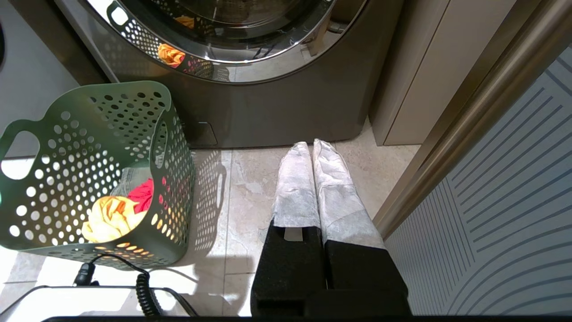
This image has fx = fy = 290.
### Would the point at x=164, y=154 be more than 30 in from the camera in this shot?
No

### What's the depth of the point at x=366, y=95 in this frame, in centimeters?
76.9 cm

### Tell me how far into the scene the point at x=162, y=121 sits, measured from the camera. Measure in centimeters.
60.1 cm

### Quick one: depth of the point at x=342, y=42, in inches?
24.1 in

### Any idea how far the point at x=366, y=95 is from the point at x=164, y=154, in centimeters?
52.0 cm

